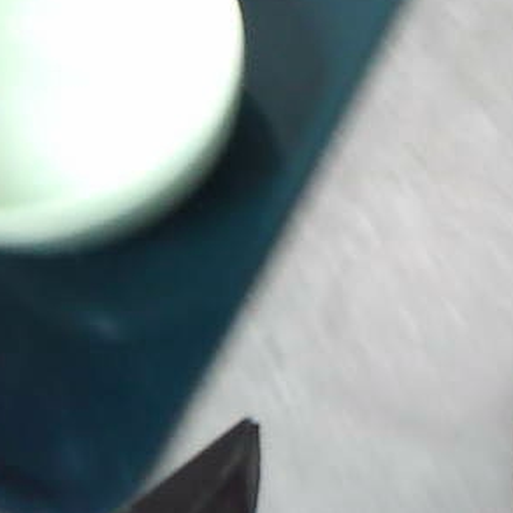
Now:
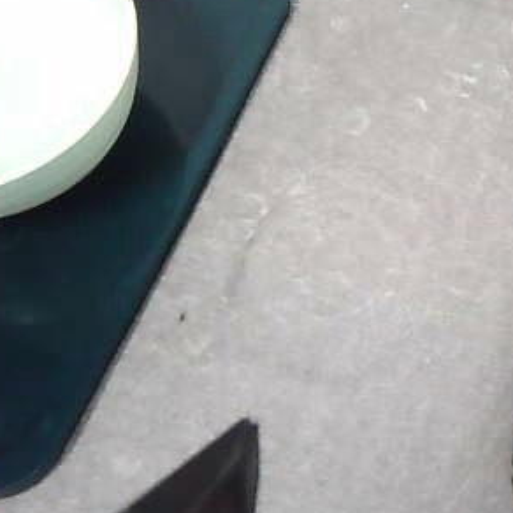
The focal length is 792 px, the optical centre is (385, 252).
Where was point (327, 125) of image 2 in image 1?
[442, 132]
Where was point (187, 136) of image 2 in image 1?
[286, 140]
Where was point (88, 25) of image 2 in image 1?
[183, 14]
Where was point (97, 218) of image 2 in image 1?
[186, 231]
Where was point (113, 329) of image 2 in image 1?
[197, 360]
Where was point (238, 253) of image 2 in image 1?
[336, 278]
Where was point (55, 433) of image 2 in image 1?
[131, 475]
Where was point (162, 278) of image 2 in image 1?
[252, 302]
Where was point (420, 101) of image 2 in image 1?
out of view
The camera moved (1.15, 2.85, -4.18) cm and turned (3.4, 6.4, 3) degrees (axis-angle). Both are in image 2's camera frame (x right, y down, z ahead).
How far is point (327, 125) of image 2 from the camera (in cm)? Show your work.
Match in image 1: (442, 132)
Lens distortion: small
Corrected for the turn = (442, 132) rotated by (-3.4, -6.4, -3) degrees = (348, 179)
Disparity in y = 179 − 125 = 54 px
Pixels from centre = 179 − 252 = -73 px
Depth = (focal length × move down − pixels from centre × move ahead) ÷ disparity = (792 × 2.85 − (-73) × (-4.18)) ÷ 54 = (2257.2 − 305.14) ÷ 54 = 1952.06 ÷ 54 = 36.1 cm
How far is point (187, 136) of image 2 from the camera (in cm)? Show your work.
Match in image 1: (286, 140)
Lens distortion: small
Corrected for the turn = (286, 140) rotated by (-3.4, -6.4, -3) degrees = (191, 194)
Disparity in y = 194 − 136 = 58 px
Pixels from centre = 194 − 252 = -58 px
Depth = (focal length × move down − pixels from centre × move ahead) ÷ disparity = (792 × 2.85 − (-58) × (-4.18)) ÷ 58 = (2257.2 − 242.44) ÷ 58 = 2014.76 ÷ 58 = 34.7 cm
